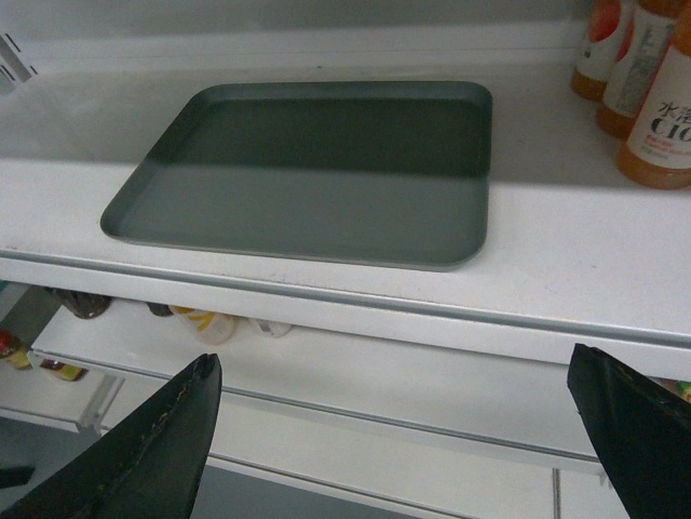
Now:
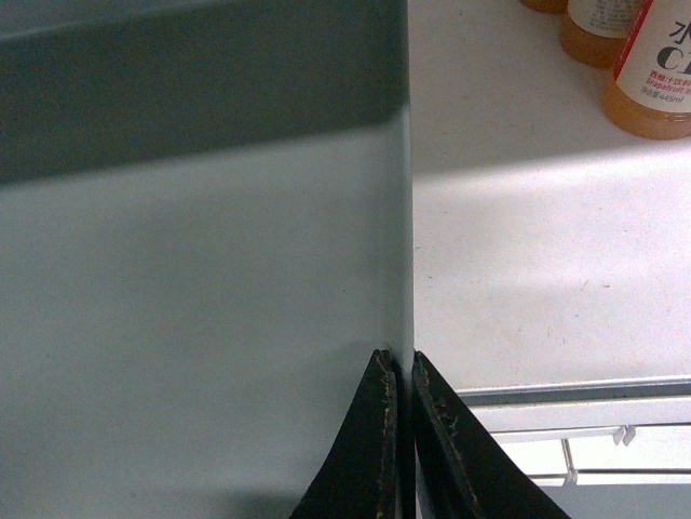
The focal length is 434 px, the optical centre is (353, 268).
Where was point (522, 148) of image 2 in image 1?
[552, 177]
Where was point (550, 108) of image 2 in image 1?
[578, 156]
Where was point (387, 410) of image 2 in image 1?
on the gripper
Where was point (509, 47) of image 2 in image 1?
[557, 115]
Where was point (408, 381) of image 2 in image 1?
on the gripper
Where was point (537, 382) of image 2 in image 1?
[532, 312]
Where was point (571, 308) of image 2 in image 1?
[566, 274]
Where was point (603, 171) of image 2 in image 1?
[607, 199]
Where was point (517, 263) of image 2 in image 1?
[534, 242]
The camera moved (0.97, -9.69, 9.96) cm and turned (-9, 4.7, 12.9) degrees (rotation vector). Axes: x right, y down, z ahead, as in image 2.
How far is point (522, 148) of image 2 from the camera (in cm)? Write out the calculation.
Same point in image 1: (552, 177)
Lens distortion: small
Corrected for the turn = (552, 177) rotated by (9, -4.7, -12.9) degrees = (487, 67)
Shift in y = 67 - 148 = -81 px
Pixels from centre = 67 - 268 = -201 px
Depth = (focal length · move down - pixels from centre · move ahead) / shift = (434 · (-9.69) - (-201) · 9.96) / (-81) = (-4205.46 - (-2001.96)) / (-81) = -2203.5 / (-81) = 27.2 cm
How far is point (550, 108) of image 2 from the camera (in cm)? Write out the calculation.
Same point in image 1: (578, 156)
Lens distortion: small
Corrected for the turn = (578, 156) rotated by (9, -4.7, -12.9) degrees = (509, 40)
Shift in y = 40 - 108 = -68 px
Pixels from centre = 40 - 268 = -228 px
Depth = (focal length · move down - pixels from centre · move ahead) / shift = (434 · (-9.69) - (-228) · 9.96) / (-68) = (-4205.46 - (-2270.88)) / (-68) = -1934.58 / (-68) = 28.4 cm
